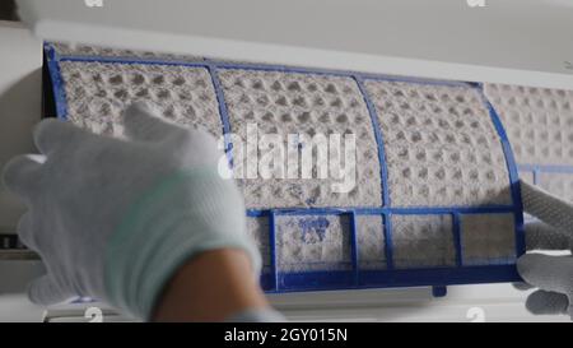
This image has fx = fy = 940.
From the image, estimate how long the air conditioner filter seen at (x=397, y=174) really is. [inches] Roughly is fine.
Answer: Probably 16 inches.
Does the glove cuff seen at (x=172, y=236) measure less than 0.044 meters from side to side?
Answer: Nope.
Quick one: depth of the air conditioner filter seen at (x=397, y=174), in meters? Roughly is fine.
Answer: Its depth is about 0.75 meters.
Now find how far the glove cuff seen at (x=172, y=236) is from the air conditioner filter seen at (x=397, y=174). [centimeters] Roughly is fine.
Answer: Roughly 30 centimeters in a straight line.
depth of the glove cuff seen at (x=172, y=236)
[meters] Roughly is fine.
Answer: Roughly 0.49 meters from the viewpoint.
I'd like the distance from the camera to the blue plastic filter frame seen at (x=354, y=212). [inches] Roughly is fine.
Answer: The blue plastic filter frame seen at (x=354, y=212) sits about 29 inches away.
